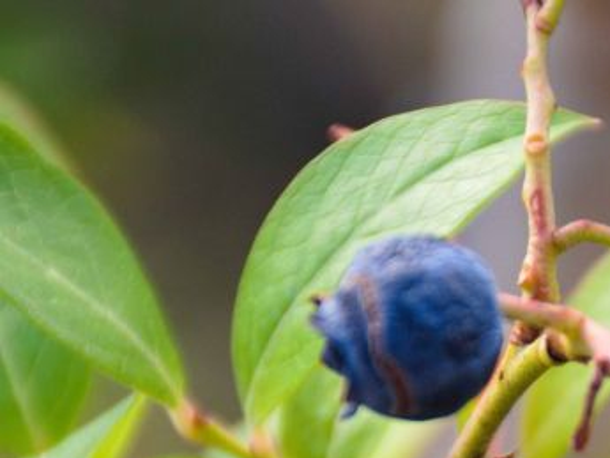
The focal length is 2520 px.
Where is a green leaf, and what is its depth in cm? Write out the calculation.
Position in the image: (358, 213)
Endpoints: (234, 347), (517, 103)
Size in pixels = sqrt((517 - 234)**2 + (347 - 103)**2) = 374 px
Physical size ~ 2.6 cm
Distance = focal length * physical size / size in pixels = 2520 * 2.6 / 374 = 17.5 cm
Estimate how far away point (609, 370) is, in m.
0.164
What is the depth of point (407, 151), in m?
0.173
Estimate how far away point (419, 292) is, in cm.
15.9
